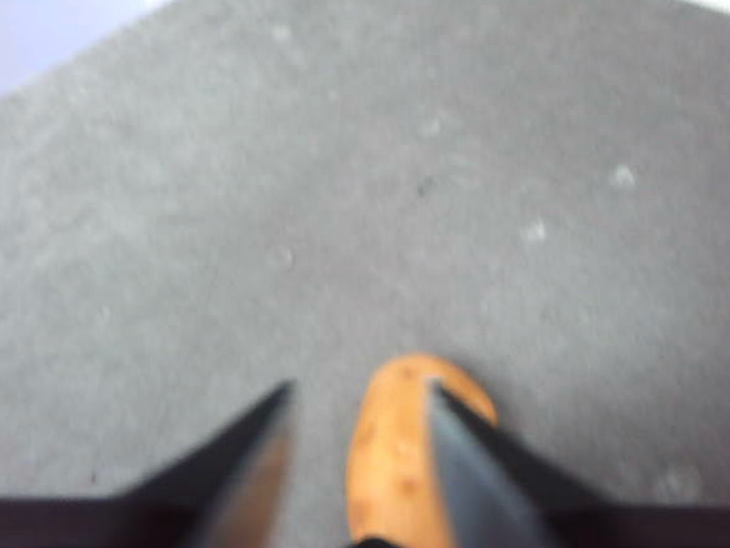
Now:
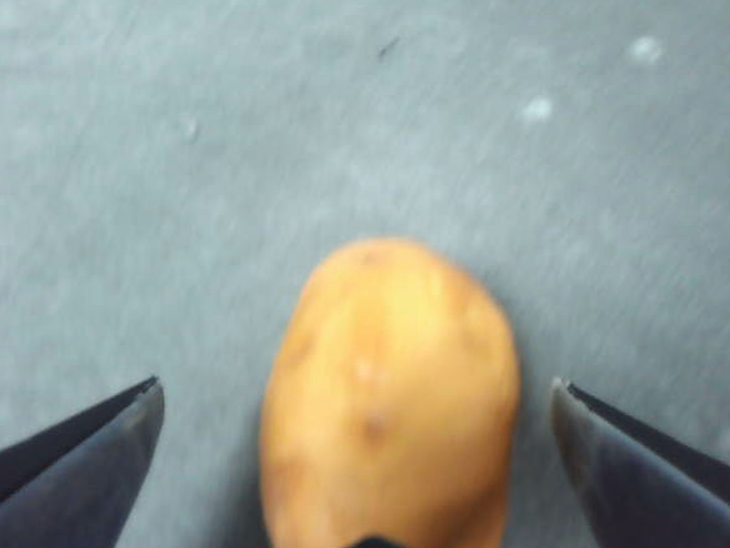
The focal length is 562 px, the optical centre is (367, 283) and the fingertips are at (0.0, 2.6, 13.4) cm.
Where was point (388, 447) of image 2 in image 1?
[417, 494]
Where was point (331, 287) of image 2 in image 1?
[384, 392]
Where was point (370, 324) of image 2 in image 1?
[407, 420]
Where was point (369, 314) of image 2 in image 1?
[406, 413]
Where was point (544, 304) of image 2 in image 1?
[536, 386]
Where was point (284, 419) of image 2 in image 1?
[359, 476]
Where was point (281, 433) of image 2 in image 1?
[358, 484]
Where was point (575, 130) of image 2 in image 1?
[564, 248]
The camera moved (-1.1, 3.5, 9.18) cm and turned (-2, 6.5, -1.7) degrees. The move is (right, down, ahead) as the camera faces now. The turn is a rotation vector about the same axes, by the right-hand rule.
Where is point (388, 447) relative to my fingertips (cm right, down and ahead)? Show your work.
In image 1: (417, 494)
Lens distortion: small
Corrected for the turn = (417, 494) rotated by (2, -6.5, 1.7) degrees = (347, 472)
Disparity in x = 347 - 388 = -41 px
Pixels from centre = 347 - 367 = -20 px
Depth = (focal length * move right - pixels from centre * move ahead) / disparity = (562 * (-1.1) - (-20) * 9.18) / (-41) = (-618.2 - (-183.6)) / (-41) = -434.6 / (-41) = 10.6 cm
Right of the camera = (x - centre x) * depth / focal length = (388 - 367) * 10.6 / 562 = 0.4 cm
Down from the camera = (y - centre y) * depth / focal length = (447 - 283) * 10.6 / 562 = 3.1 cm
Offset = (right, down, depth) - fingertips = (0.4, 3.1, 10.6) - (0.0, 2.6, 13.4) = (0.4, 0.5, -2.8) cm
If I closed now, would that point be between the fingertips? maybe
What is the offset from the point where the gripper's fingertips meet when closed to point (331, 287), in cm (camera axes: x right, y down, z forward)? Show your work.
In image 1: (384, 392)
Lens distortion: small
Corrected for the turn = (384, 392) rotated by (2, -6.5, 1.7) degrees = (317, 372)
Disparity in y = 372 - 287 = 85 px
Pixels from centre = 372 - 283 = 89 px
Depth = (focal length * move down - pixels from centre * move ahead) / disparity = (562 * 3.5 - 89 * 9.18) / 85 = (1967 - 817.02) / 85 = 1149.98 / 85 = 13.5 cm
Right of the camera = (x - centre x) * depth / focal length = (331 - 367) * 13.5 / 562 = -0.9 cm
Down from the camera = (y - centre y) * depth / focal length = (287 - 283) * 13.5 / 562 = 0.1 cm
Offset = (right, down, depth) - fingertips = (-0.9, 0.1, 13.5) - (0.0, 2.6, 13.4) = (-0.9, -2.5, 0.1) cm
If I closed now, would that point be between the fingertips? no
